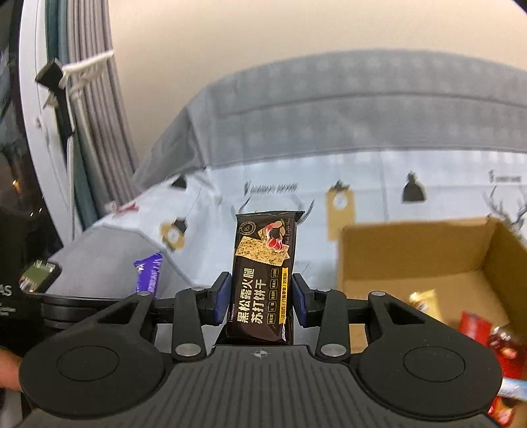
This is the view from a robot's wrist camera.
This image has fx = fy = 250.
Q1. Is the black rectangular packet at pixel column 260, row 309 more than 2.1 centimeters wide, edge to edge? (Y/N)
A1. Y

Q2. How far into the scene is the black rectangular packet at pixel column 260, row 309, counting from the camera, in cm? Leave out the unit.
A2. 11.7

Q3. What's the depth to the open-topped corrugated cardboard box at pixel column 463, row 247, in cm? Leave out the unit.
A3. 28.6

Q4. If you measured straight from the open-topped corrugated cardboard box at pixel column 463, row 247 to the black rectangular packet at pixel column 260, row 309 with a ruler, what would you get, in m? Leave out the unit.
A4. 0.357

